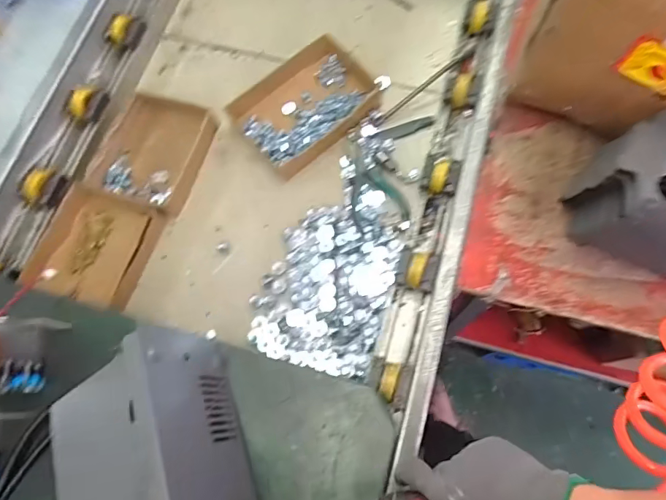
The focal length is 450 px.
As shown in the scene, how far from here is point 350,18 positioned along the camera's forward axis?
786mm

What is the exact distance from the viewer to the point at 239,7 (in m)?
0.812

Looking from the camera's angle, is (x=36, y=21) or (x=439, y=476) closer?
(x=439, y=476)

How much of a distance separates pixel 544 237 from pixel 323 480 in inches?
15.42

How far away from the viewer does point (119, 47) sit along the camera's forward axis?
0.744 meters

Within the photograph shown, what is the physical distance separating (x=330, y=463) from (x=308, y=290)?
22.7 centimetres

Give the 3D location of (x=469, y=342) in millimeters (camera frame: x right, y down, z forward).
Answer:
(320, 216, 1019)

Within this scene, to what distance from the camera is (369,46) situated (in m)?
0.774

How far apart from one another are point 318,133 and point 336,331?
0.985 ft

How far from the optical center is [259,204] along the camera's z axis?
683 millimetres

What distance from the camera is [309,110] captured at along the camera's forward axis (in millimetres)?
711

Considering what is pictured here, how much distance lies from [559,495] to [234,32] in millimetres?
810

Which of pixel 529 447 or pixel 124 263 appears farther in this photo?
pixel 529 447

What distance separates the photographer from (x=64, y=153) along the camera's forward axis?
2.293ft

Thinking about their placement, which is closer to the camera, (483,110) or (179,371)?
(179,371)

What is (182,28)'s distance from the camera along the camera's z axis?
0.797 m

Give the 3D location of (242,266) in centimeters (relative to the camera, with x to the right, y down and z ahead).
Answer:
(-13.1, 2.4, 66.4)

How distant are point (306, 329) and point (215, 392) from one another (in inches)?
6.45

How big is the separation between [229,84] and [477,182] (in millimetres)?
437

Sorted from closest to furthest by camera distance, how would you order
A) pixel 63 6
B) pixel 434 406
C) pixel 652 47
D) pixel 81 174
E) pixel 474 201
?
pixel 652 47, pixel 474 201, pixel 81 174, pixel 63 6, pixel 434 406

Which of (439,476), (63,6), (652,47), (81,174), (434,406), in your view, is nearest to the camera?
(439,476)

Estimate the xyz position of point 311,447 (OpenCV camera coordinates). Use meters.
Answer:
(-0.023, 0.219, 0.498)

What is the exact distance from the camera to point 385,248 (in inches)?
25.07
